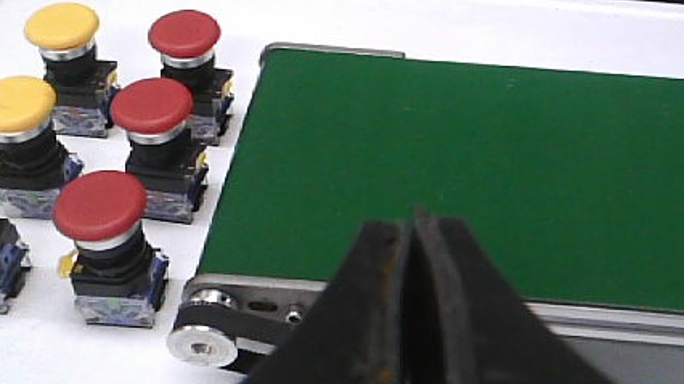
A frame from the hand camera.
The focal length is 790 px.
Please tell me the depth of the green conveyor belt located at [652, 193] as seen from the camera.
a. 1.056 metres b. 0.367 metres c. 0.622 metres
b. 0.367 metres

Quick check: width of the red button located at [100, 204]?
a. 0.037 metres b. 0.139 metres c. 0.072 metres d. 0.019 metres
a. 0.037 metres

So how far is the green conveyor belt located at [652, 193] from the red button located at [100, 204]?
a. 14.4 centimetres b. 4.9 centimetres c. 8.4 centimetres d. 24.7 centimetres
d. 24.7 centimetres

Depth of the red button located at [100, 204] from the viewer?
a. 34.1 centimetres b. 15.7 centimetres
a. 34.1 centimetres

